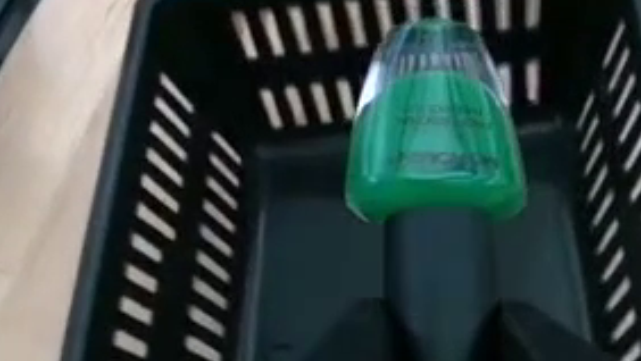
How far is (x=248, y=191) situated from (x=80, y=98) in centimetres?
7.7

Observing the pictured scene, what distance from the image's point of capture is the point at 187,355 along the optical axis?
16.2 cm

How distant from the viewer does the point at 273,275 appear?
18.9 cm

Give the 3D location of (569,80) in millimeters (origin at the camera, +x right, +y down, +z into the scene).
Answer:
(61, -24, 178)

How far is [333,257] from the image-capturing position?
188 millimetres

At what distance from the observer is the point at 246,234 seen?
0.636 ft

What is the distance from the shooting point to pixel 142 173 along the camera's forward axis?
159mm

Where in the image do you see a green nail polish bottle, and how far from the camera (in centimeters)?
[433, 148], 10.1 centimeters

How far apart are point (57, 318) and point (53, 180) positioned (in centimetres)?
4.6

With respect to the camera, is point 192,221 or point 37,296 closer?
point 192,221

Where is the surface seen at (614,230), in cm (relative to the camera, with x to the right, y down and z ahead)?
(6.3, 1.1, 15.4)

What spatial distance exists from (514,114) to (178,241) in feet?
0.297

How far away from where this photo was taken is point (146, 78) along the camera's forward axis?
0.166m

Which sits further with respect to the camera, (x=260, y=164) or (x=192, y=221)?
(x=260, y=164)

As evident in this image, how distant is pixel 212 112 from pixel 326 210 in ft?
0.127

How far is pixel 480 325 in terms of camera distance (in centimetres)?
9.5

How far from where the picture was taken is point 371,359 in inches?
3.23

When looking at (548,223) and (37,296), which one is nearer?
(548,223)
